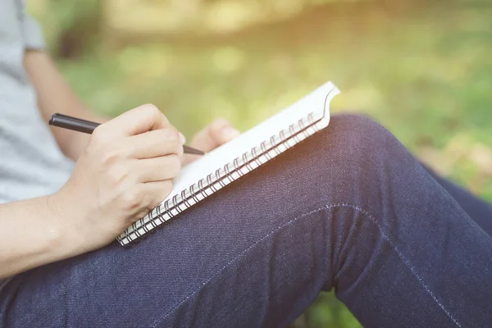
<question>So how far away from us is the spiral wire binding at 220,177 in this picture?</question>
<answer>62.5 cm.</answer>
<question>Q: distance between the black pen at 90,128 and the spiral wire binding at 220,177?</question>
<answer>12.7 cm.</answer>
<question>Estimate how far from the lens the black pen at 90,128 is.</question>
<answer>67.4 cm.</answer>
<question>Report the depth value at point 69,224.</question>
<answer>64.9 cm.</answer>
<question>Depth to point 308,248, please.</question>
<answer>65.8 cm.</answer>
